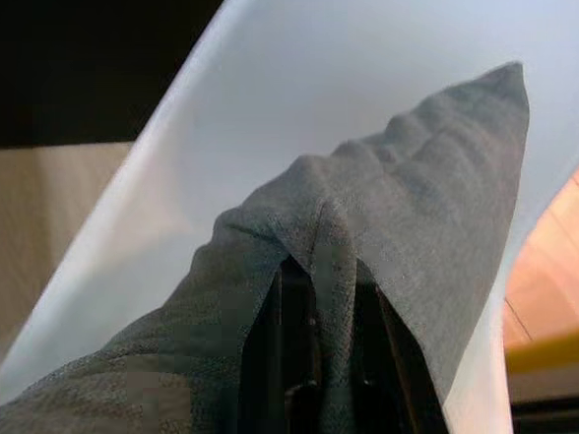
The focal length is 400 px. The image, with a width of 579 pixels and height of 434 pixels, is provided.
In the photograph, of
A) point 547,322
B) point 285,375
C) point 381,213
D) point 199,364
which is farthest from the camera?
point 547,322

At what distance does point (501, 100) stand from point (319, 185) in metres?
0.166

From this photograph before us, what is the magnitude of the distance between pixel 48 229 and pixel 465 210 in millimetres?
638

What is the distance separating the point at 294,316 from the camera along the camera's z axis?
0.251ft

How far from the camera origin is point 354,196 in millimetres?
131

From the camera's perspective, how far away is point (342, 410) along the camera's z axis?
6.7 cm

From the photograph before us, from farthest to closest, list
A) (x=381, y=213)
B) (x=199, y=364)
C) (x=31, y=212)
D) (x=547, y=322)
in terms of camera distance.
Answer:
(x=547, y=322) > (x=31, y=212) > (x=381, y=213) > (x=199, y=364)

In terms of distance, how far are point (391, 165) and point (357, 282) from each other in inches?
3.44

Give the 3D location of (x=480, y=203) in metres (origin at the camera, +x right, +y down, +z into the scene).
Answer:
(0.081, -0.006, 0.171)

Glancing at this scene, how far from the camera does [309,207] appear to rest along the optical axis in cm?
10.8

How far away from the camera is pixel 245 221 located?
0.123 m

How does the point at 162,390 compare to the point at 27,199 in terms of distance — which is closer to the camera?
the point at 162,390

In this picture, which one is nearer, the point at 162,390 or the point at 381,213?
the point at 162,390

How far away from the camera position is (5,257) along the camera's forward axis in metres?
0.570

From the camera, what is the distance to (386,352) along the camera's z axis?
0.070m

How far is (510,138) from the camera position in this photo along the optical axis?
217mm

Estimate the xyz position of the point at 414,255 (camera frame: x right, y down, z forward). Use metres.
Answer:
(0.041, 0.012, 0.131)

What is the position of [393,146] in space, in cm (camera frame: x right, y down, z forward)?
(4.6, -3.2, 17.7)

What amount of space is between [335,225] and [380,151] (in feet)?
0.274

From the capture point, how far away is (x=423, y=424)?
6.4 centimetres

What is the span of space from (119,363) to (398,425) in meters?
0.065

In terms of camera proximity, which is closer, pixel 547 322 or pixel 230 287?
pixel 230 287

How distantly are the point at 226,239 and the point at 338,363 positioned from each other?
66mm
